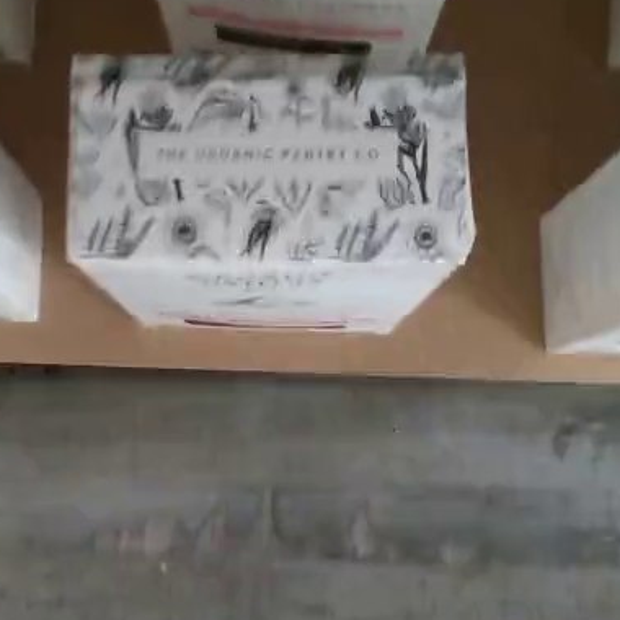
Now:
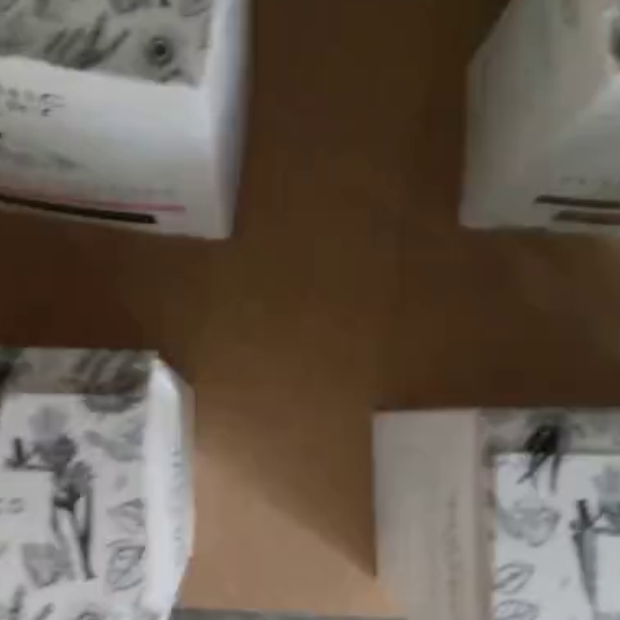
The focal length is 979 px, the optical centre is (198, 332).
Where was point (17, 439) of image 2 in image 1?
[372, 108]
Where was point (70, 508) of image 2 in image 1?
[412, 154]
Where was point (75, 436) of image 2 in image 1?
[415, 104]
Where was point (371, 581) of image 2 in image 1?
[541, 352]
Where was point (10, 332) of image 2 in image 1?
hidden
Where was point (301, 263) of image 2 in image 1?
[477, 97]
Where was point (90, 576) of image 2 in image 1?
[425, 201]
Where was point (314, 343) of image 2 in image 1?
[489, 161]
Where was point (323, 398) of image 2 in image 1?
[498, 206]
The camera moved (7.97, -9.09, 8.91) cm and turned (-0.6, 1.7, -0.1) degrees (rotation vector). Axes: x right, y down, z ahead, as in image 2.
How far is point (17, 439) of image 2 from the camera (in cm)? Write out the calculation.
Same point in image 1: (372, 108)
Lens distortion: small
Without the rotation = (372, 108) rotated by (0.6, -1.7, 0.1) degrees = (343, 99)
Shift in y = 99 - 439 = -340 px
Pixels from centre = 99 - 332 = -233 px
Depth = (focal length * move down - pixels from centre * move ahead) / shift = (979 * (-9.09) - (-233) * 8.91) / (-340) = (-8899.11 - (-2076.03)) / (-340) = -6823.08 / (-340) = 20.1 cm
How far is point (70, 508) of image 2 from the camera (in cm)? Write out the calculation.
Same point in image 1: (412, 154)
Lens distortion: small
Without the rotation = (412, 154) rotated by (0.6, -1.7, 0.1) degrees = (382, 145)
Shift in y = 145 - 508 = -363 px
Pixels from centre = 145 - 332 = -187 px
Depth = (focal length * move down - pixels from centre * move ahead) / shift = (979 * (-9.09) - (-187) * 8.91) / (-363) = (-8899.11 - (-1666.17)) / (-363) = -7232.94 / (-363) = 19.9 cm
